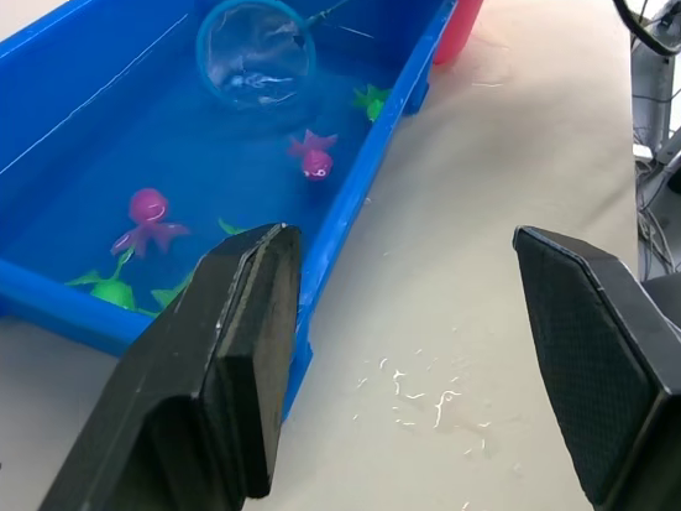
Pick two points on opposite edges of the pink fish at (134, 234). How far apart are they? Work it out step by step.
Actual size: about 3.4 cm
Opposite edges: (112, 254), (167, 208)
Size in pixels = sqrt((167 - 112)^2 + (254 - 208)^2) = 72 px
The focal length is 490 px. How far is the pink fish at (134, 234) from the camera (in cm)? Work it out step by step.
Distance from the camera = focal length * actual size / size in pixels = 490 * 3.4 / 72 = 23.1 cm
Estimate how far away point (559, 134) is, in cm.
39.8
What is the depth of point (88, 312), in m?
0.154
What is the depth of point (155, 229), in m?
0.245
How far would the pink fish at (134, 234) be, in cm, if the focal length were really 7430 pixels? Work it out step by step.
Distance from the camera = focal length * actual size / size in pixels = 7430 * 3.4 / 72 = 350.9 cm
